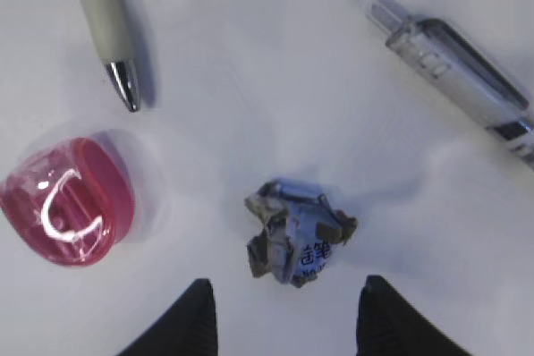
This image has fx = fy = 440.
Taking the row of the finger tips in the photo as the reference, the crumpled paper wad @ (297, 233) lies above it.
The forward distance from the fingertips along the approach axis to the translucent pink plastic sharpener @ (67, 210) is 3.8 centimetres.
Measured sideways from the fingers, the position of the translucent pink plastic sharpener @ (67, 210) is 7.3 centimetres left.
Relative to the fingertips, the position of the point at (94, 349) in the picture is lower.
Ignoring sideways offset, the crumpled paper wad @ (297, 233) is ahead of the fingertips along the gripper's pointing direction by 2.7 centimetres.
